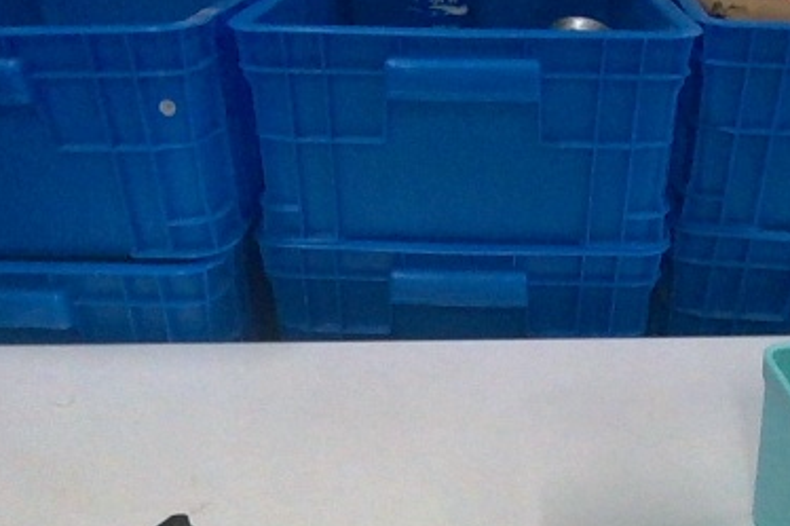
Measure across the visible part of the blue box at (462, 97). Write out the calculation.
Physical span ≈ 28.9 cm
Endpoints: (254, 97), (676, 97)
Span in the image = 676 − 254 = 422 px
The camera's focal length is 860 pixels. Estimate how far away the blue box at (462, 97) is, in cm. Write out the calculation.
Distance = focal length × physical span ÷ span in the image = 860 × 28.9 ÷ 422 = 58.9 cm
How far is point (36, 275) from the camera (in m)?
0.598
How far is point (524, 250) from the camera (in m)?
0.637
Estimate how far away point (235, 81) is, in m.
0.596
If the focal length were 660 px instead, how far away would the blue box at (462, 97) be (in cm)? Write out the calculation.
Distance = focal length × physical span ÷ span in the image = 660 × 28.9 ÷ 422 = 45.2 cm
